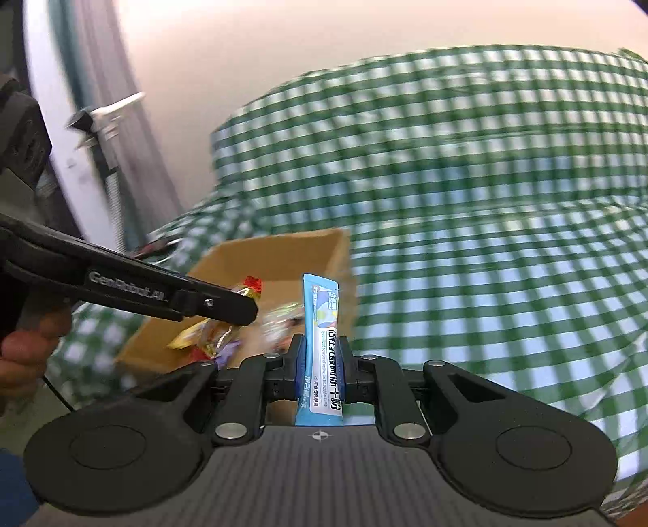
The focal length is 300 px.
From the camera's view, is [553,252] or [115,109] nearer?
[553,252]

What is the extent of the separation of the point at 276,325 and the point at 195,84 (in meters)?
0.956

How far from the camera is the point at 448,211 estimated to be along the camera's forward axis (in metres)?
0.697

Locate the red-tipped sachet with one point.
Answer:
(251,285)

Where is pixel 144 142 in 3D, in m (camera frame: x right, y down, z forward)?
(-0.718, -0.517, 0.996)

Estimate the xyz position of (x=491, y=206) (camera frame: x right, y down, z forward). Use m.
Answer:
(0.422, -0.158, 0.656)

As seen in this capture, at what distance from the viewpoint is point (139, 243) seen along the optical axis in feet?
3.184

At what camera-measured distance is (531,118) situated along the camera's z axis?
0.542 metres

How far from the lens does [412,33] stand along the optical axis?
0.645 m

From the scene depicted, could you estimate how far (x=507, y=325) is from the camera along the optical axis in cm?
38.6

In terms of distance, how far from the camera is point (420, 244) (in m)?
0.646

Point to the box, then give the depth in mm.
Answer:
(275,251), 595 mm

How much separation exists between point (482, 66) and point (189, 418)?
32.95 inches

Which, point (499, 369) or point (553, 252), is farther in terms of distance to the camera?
point (553, 252)

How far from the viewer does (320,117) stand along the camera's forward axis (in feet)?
2.338

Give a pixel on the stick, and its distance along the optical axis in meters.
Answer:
[321,336], 0.128 meters

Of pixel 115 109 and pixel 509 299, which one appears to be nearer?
pixel 509 299

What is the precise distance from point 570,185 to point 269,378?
0.842 metres

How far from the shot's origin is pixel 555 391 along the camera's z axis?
10.32 inches

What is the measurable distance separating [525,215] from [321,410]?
724mm
